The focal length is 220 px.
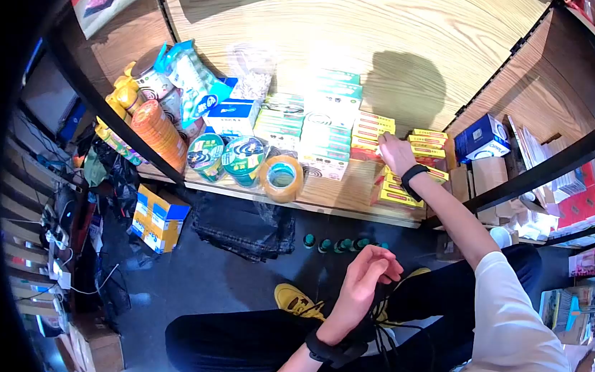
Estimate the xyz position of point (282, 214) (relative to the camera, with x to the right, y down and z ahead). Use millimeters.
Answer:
(-53, 99, 769)

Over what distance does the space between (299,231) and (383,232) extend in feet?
1.00

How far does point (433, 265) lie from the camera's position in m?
0.65

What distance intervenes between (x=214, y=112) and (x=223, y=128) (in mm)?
64

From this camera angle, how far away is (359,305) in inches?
9.87

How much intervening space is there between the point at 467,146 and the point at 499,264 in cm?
47.7

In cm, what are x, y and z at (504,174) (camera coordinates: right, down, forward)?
(62.1, -5.1, 45.2)

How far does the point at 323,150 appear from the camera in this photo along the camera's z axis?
0.61m

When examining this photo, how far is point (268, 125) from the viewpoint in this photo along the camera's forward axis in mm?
639

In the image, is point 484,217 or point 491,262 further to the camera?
point 484,217

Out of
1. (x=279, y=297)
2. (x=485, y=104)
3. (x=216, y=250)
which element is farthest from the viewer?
(x=216, y=250)

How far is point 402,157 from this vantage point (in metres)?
0.50

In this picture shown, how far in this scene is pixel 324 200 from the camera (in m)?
0.69

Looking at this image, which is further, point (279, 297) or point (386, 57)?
point (279, 297)

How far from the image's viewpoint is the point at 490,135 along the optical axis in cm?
45.2

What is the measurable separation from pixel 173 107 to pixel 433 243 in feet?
3.44

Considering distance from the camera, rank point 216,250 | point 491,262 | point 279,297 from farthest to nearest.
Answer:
point 216,250 → point 279,297 → point 491,262

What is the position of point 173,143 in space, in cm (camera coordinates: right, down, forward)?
(-43.6, -15.1, 67.4)

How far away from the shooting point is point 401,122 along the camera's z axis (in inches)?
26.61

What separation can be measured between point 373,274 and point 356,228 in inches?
20.08

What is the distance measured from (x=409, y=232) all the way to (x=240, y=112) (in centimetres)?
67.6

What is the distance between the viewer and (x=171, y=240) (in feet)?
2.44

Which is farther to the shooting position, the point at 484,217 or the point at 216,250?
the point at 216,250
